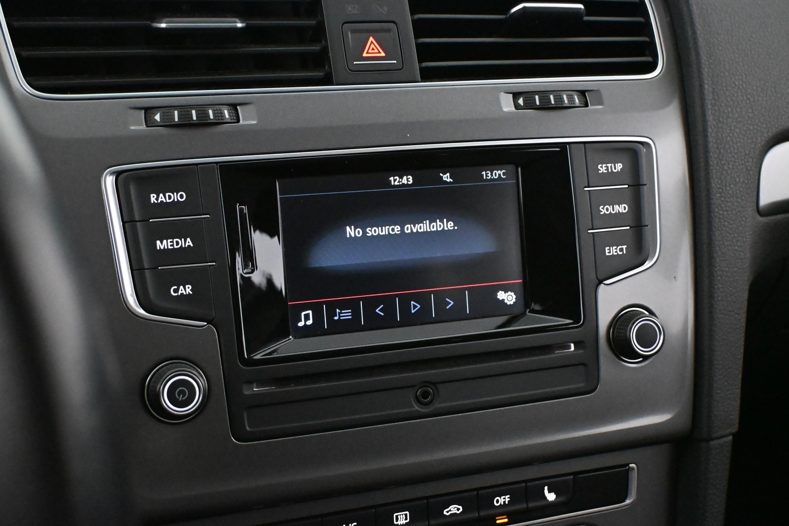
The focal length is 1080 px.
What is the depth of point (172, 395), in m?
0.403
